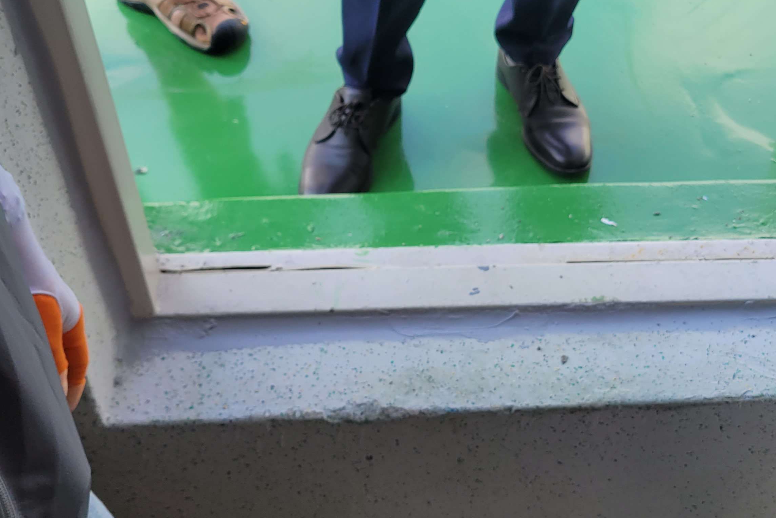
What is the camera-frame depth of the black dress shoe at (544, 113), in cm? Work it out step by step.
Edge pixels: (501, 50), (551, 171)
True span across the line of sight ≈ 20.7 cm
Span in the image = √((551 − 501)² + (171 − 50)²) = 131 px
Focal length ≈ 1030 px
Distance = focal length × true span / span in the image = 1030 × 20.7 / 131 = 162.8 cm
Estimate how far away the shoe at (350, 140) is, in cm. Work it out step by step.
Edge pixels: (368, 91), (325, 194)
True span across the line of sight ≈ 17.0 cm
Span in the image = √((368 − 325)² + (194 − 91)²) = 112 px
Distance = focal length × true span / span in the image = 1030 × 17.0 / 112 = 156.3 cm
